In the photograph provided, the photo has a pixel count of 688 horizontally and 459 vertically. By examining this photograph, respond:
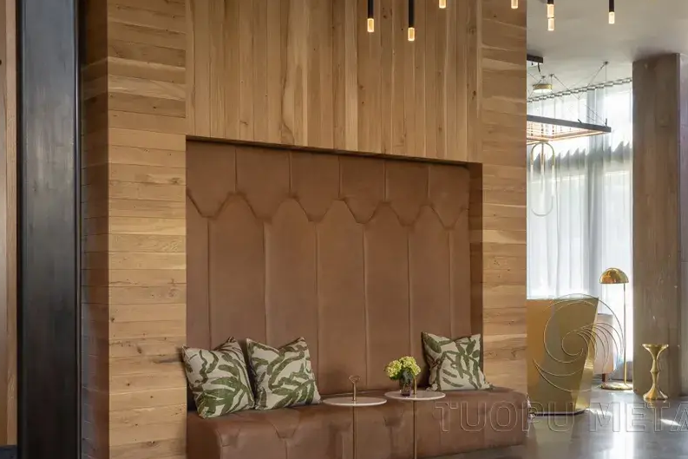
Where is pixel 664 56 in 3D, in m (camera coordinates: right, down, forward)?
(3.54, -1.91, 9.77)

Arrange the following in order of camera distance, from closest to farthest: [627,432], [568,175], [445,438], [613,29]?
[445,438]
[627,432]
[613,29]
[568,175]

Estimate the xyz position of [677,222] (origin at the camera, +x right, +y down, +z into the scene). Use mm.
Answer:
(3607, -76, 9594)

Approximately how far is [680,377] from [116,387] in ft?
21.8

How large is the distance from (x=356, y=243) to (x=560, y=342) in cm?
268

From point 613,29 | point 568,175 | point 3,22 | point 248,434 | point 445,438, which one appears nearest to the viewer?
point 3,22

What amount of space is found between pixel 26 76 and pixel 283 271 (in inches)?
177

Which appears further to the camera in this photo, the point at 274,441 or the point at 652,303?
the point at 652,303

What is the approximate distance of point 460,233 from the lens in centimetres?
724

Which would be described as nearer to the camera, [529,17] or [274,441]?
[274,441]

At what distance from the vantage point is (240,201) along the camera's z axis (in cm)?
604

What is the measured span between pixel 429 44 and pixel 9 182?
14.5 feet

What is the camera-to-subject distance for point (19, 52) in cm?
178

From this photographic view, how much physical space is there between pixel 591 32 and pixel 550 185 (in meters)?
3.54

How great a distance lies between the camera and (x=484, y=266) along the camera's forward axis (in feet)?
23.5

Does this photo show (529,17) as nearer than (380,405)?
No

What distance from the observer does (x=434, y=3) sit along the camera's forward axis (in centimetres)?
692

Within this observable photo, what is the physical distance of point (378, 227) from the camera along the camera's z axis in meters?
6.78

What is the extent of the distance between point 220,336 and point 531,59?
555cm

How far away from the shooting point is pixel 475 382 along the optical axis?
22.2 feet

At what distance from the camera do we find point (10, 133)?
10.6 ft

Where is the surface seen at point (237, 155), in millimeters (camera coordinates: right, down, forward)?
(-734, -507, 6015)

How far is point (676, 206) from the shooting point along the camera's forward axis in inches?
378
